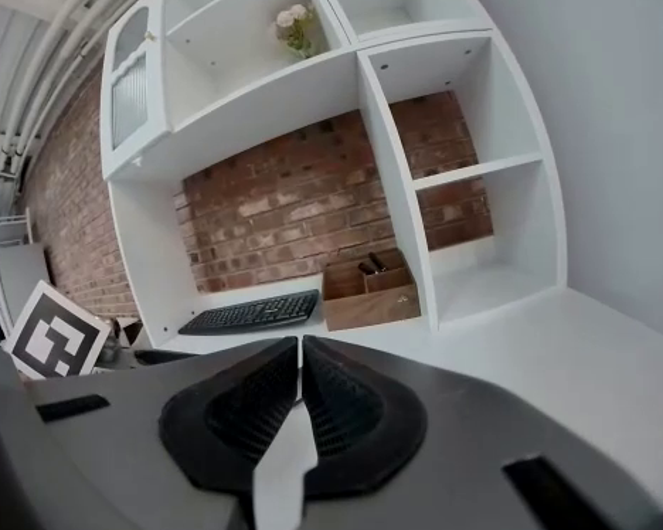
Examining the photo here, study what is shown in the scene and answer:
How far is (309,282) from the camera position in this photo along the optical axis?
62.4cm

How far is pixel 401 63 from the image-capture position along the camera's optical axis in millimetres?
296

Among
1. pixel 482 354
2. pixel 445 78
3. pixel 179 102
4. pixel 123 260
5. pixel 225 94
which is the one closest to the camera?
pixel 482 354

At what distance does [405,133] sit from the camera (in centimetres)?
55.5

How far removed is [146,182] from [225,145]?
316 millimetres

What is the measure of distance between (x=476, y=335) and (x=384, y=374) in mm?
338

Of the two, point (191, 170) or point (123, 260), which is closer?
point (123, 260)

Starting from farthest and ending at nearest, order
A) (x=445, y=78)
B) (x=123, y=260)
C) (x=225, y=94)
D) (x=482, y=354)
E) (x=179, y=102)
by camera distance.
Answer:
(x=225, y=94)
(x=123, y=260)
(x=445, y=78)
(x=179, y=102)
(x=482, y=354)

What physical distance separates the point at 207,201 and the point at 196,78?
1.387ft

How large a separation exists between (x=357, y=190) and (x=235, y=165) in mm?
424

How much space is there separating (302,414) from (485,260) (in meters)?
0.57

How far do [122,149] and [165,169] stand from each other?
0.14 meters

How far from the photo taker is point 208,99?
0.45 metres

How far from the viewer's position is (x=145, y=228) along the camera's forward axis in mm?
497

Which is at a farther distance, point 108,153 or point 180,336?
point 180,336

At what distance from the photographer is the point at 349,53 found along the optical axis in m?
0.27

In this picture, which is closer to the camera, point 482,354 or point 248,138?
point 482,354

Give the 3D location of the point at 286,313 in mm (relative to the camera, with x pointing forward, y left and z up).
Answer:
(502, 104, -118)

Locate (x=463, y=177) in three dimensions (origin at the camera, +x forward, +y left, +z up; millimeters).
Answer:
(301, -214, 129)

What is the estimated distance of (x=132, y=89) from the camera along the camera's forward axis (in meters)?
0.30

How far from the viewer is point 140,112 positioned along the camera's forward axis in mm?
310

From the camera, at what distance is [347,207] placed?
0.63 meters

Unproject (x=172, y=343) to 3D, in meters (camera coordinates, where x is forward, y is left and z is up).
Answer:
(0.514, 0.450, -0.246)
